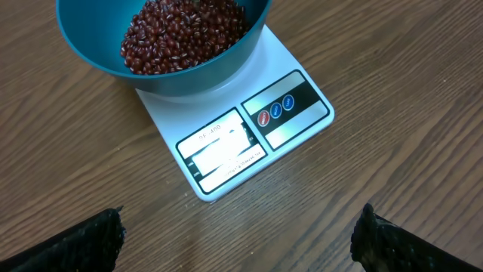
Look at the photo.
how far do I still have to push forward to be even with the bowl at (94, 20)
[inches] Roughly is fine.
6 inches.

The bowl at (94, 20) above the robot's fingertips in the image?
Yes.

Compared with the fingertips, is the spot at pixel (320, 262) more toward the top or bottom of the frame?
Bottom.

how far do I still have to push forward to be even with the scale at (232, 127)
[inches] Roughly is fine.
6 inches.

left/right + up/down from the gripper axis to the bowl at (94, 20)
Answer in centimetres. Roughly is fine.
13 centimetres left, then 7 centimetres up.

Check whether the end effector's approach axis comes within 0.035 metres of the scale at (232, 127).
Yes.

